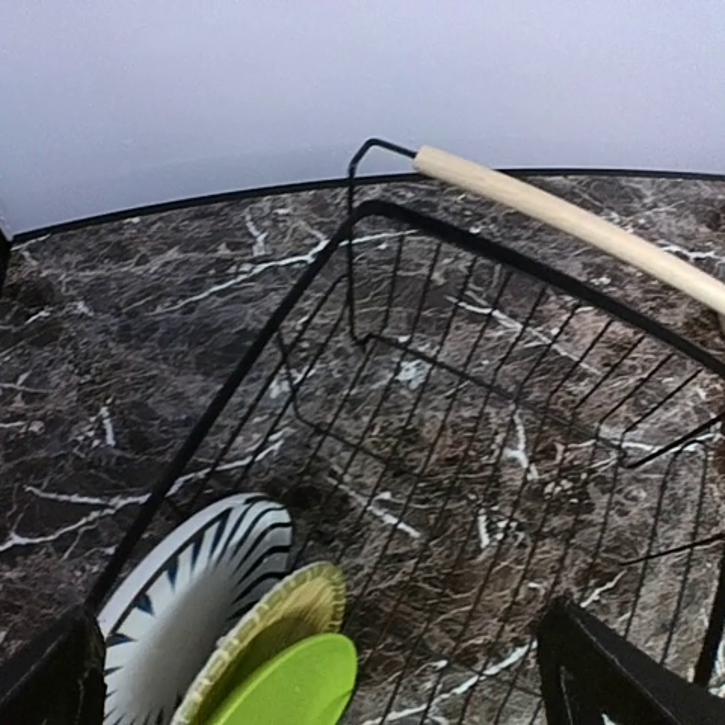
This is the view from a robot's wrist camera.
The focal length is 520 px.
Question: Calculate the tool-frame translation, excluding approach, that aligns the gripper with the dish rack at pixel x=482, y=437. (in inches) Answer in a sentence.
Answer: In gripper coordinates, pointing the fingers straight at the dish rack at pixel x=482, y=437 calls for a shift of 5.5 inches to the right and 5.5 inches down.

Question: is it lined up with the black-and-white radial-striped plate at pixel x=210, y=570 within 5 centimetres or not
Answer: no

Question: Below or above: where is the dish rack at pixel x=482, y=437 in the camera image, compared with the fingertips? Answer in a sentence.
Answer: In the camera image, the dish rack at pixel x=482, y=437 is above the fingertips.

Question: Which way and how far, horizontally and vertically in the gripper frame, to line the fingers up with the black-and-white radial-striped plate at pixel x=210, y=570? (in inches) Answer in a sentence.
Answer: The sideways and vertical offset from the gripper's axis to the black-and-white radial-striped plate at pixel x=210, y=570 is 2.1 inches to the left and 4.0 inches down.

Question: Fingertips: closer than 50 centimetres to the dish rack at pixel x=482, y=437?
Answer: yes

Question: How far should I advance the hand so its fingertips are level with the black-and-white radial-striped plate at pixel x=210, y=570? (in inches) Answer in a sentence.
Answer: Only counting the approach direction, the black-and-white radial-striped plate at pixel x=210, y=570 is forward of the fingertip plane by 4.5 inches.

